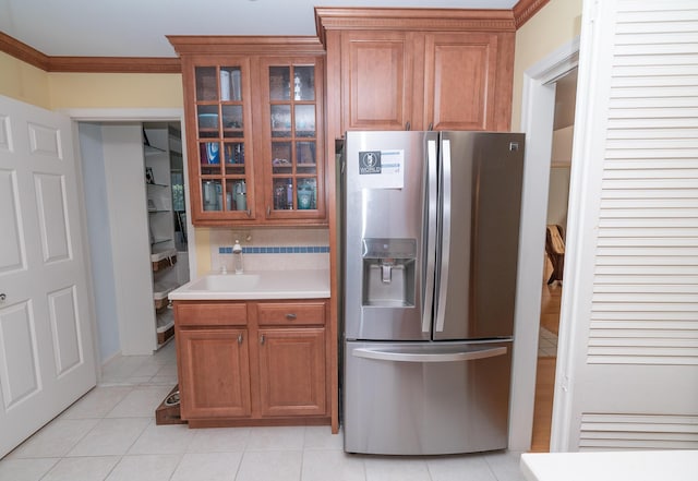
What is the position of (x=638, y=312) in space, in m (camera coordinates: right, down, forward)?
(0.93, 0.23, 1.07)

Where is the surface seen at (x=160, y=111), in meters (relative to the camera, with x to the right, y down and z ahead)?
(-1.37, -0.94, 2.43)

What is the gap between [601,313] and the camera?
1082 mm

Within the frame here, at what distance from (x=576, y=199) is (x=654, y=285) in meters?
0.36

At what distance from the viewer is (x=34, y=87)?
7.51 ft

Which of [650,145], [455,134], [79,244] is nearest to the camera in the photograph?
[650,145]

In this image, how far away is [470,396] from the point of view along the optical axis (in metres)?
1.77

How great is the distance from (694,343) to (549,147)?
1.06 m

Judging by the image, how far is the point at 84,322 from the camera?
2.46m

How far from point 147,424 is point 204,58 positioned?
2.34 m

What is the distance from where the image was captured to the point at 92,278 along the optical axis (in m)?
2.59

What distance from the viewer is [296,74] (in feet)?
6.93

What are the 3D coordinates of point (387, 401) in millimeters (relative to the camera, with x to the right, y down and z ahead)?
(204, 852, 1759)

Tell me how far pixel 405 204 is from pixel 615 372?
3.34ft

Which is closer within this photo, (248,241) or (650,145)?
(650,145)

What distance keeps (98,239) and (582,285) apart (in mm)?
3366

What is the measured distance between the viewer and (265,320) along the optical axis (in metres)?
1.98

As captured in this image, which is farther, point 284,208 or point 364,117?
point 284,208

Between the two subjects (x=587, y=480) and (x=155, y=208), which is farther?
(x=155, y=208)

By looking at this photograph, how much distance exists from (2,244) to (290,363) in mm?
1725

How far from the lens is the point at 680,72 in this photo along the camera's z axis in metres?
0.99

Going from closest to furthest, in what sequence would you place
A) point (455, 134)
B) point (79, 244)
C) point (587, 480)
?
1. point (587, 480)
2. point (455, 134)
3. point (79, 244)

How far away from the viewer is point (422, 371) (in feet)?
5.69
